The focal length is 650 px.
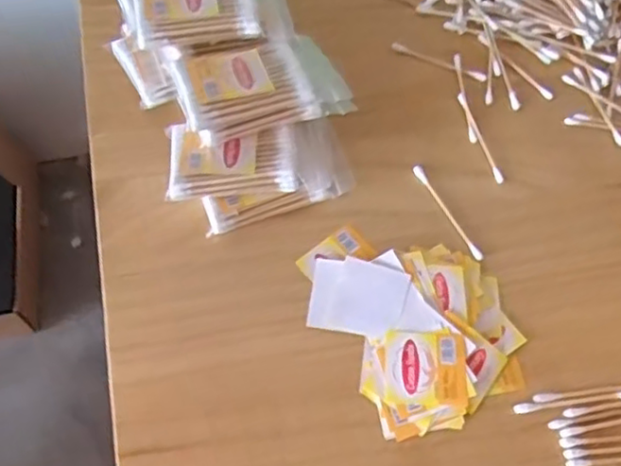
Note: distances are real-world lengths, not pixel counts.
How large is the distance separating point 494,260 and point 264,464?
179 mm

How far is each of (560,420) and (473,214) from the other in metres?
0.129

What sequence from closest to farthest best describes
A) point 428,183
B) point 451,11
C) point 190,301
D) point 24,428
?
point 190,301 < point 428,183 < point 451,11 < point 24,428

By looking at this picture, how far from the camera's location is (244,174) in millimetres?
364

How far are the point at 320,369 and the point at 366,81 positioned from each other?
0.678 feet

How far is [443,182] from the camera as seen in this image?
0.414 m

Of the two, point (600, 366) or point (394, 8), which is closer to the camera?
point (600, 366)

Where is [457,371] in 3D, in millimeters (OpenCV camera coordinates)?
(78, 74, 347)

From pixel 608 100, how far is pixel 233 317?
30.2cm

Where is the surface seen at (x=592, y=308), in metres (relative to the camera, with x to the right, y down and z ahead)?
(0.164, 0.044, 0.378)

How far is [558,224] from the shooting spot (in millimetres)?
403

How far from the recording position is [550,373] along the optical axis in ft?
1.169

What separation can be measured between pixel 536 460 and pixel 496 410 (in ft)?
0.100

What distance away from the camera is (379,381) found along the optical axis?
0.345 meters

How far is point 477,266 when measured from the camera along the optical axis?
38.5 cm

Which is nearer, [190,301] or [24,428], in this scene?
[190,301]

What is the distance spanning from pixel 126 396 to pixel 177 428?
0.031m

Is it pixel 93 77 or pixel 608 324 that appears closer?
pixel 608 324

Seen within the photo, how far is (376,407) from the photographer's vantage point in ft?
1.115

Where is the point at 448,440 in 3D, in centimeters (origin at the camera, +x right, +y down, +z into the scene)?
(7.1, 10.7, 33.4)

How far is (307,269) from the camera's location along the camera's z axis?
0.376 m

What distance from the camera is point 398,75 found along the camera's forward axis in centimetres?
45.4

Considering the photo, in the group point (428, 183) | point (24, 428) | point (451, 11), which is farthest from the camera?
point (24, 428)
